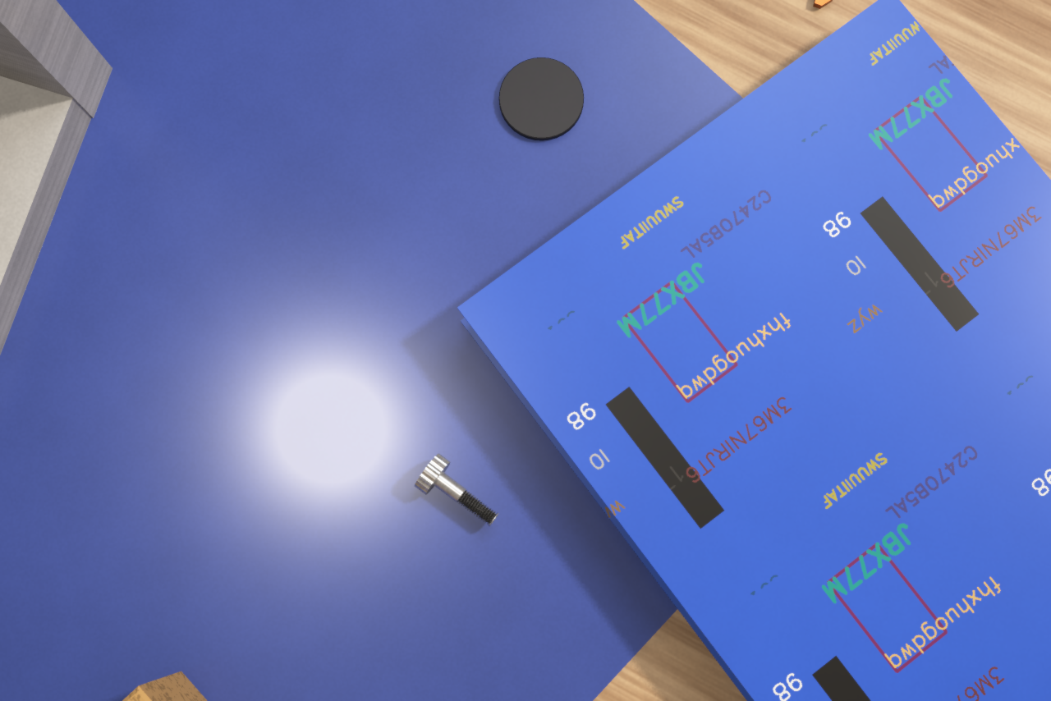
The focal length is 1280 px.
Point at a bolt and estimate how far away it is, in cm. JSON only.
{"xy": [452, 488], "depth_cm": 30.0}
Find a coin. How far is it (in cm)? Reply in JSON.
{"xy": [541, 98], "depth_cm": 32.0}
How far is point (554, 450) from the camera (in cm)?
30.8
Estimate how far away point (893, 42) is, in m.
0.306
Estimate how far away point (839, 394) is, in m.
0.293
